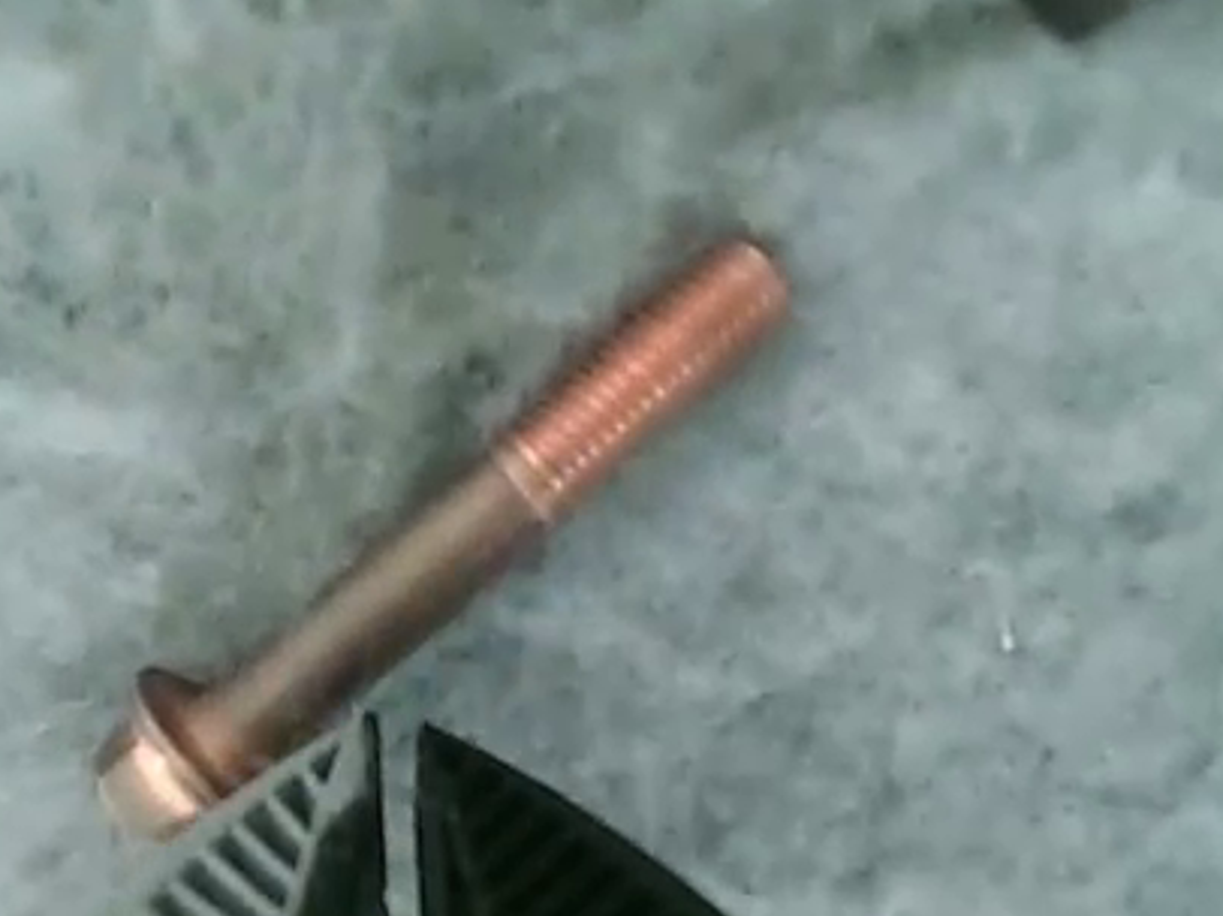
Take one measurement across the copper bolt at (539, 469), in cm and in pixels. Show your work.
Real size: about 8.2 cm
Opposite edges: (104, 797), (788, 283)
Size in pixels = sqrt((788 - 104)^2 + (797 - 283)^2) = 856 px
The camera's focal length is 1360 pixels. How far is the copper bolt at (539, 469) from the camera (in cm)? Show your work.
Distance from the camera = focal length * real size / size in pixels = 1360 * 8.2 / 856 = 13.0 cm
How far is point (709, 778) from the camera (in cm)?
14.5
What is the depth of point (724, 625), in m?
0.138
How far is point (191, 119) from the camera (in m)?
0.120
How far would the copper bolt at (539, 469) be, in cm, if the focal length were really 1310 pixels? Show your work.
Distance from the camera = focal length * real size / size in pixels = 1310 * 8.2 / 856 = 12.5 cm
